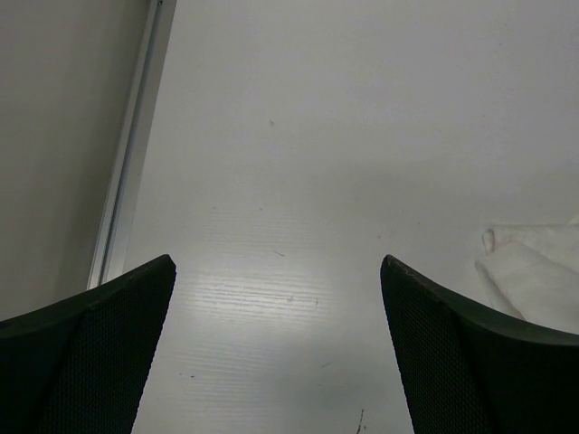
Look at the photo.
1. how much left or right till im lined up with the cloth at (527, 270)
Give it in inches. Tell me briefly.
Best guess: 10.6 in right.
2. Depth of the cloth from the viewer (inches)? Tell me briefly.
About 15.4 in from the camera.
